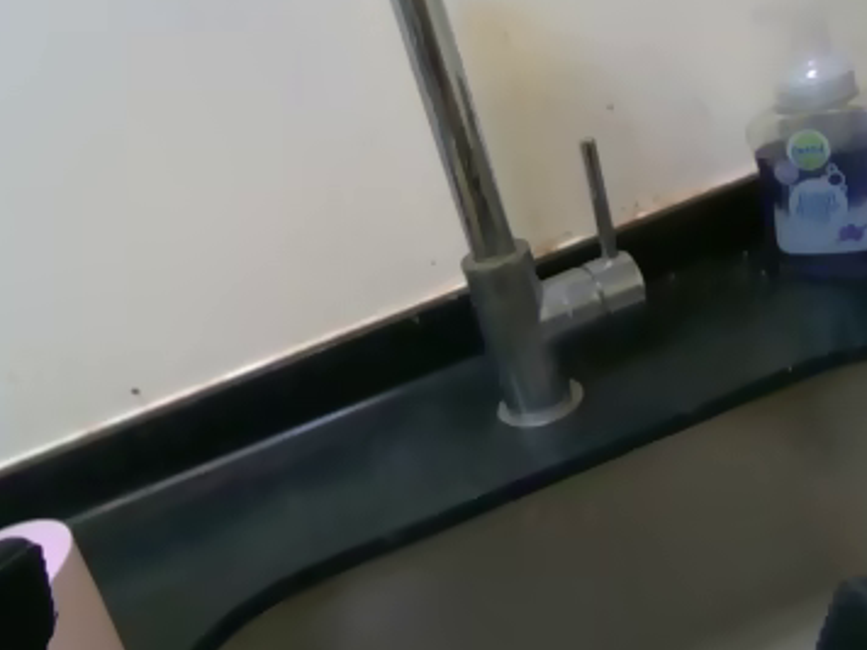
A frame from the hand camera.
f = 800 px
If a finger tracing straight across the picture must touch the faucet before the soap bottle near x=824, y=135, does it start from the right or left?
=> left
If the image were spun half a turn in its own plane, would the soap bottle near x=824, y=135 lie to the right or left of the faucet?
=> left
